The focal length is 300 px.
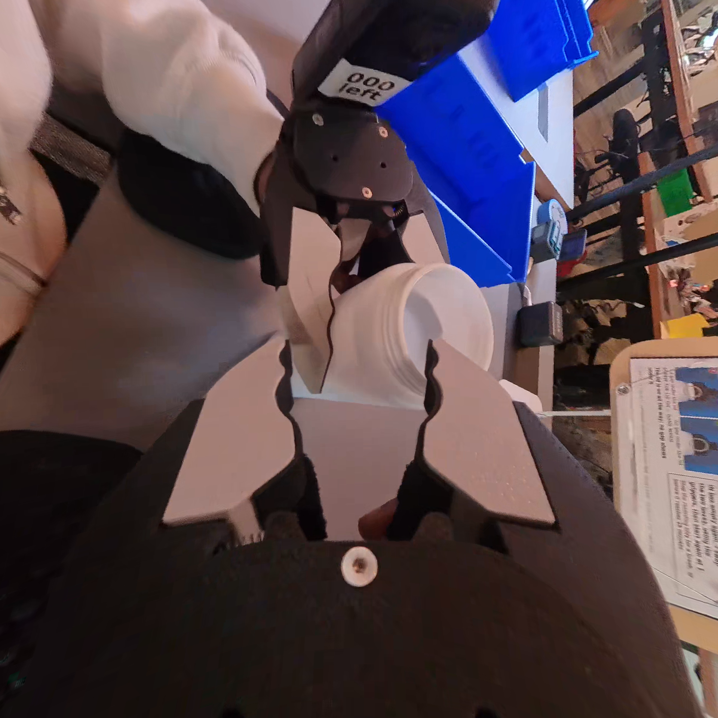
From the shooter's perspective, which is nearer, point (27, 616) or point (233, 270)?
point (27, 616)

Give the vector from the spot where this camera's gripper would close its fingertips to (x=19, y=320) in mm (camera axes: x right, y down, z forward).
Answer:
(-228, -18, 59)

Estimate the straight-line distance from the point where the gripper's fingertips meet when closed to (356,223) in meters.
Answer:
0.086

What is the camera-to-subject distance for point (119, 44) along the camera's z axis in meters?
0.185

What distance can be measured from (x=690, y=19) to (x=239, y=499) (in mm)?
6457

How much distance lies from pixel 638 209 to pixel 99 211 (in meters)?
2.374

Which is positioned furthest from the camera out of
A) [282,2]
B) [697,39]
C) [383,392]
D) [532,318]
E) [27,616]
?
[697,39]

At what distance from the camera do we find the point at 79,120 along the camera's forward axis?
244 millimetres

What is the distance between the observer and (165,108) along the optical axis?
199 millimetres

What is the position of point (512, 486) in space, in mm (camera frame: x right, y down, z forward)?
(34, 29, 68)

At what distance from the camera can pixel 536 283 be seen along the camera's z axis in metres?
0.644

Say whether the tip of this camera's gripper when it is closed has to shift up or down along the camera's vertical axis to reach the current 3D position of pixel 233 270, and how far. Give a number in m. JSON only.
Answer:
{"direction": "up", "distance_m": 0.073}

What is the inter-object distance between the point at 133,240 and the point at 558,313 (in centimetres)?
62.6

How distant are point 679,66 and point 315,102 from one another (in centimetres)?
272.8

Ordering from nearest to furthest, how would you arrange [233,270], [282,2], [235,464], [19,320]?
[235,464] < [19,320] < [233,270] < [282,2]

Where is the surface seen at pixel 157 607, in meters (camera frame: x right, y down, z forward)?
(-0.030, 0.037, 0.045)

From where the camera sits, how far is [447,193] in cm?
49.1

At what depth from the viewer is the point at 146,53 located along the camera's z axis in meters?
0.186

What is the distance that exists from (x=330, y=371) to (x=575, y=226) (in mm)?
2771

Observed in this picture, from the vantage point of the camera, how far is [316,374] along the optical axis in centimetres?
15.2

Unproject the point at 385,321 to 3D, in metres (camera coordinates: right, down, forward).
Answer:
(0.011, -0.016, 0.124)

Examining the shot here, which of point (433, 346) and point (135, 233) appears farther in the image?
point (135, 233)

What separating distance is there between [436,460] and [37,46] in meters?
0.269

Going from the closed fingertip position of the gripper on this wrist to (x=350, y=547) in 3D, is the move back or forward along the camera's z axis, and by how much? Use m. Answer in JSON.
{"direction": "back", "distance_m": 0.092}

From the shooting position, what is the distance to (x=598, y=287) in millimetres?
2005

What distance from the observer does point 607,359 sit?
2.636 metres

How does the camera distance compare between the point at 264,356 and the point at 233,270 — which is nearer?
the point at 264,356
